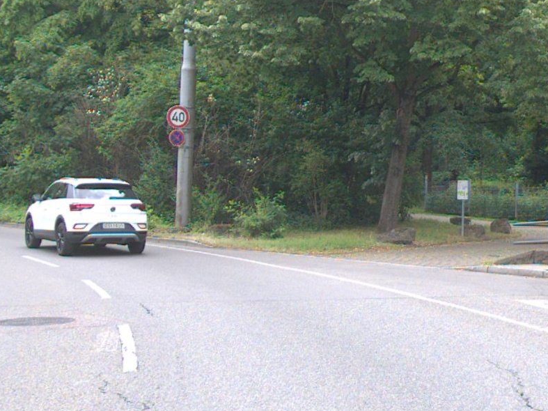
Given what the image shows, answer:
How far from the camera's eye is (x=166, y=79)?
112 feet

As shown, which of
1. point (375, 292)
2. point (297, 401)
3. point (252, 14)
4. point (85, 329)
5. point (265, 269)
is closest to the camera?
point (297, 401)

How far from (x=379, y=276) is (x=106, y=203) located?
7205 millimetres

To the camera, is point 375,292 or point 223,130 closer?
point 375,292

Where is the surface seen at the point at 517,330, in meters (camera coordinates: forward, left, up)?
(11.36, -2.49, -1.22)

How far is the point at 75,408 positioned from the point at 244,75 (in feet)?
73.6

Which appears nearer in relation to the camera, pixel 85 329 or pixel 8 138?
pixel 85 329

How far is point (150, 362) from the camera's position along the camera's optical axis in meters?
9.88

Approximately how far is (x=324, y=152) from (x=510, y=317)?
19824mm

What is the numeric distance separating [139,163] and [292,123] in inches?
206

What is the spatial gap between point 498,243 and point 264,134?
8.91 meters

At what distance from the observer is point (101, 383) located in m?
8.90

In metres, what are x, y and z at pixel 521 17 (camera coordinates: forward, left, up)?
(25.99, -5.83, 4.23)

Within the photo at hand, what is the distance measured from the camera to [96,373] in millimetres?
9356

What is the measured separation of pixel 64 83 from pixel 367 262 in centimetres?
2065

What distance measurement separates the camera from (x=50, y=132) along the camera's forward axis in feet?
133

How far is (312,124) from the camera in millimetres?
34022

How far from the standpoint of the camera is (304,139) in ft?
111

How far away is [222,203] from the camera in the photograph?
1243 inches

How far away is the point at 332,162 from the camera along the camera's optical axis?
33.0 meters

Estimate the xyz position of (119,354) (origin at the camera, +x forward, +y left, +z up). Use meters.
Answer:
(10.19, 1.34, -1.24)

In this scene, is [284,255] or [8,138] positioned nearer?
[284,255]

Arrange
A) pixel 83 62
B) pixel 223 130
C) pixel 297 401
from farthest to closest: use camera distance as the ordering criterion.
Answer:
1. pixel 83 62
2. pixel 223 130
3. pixel 297 401
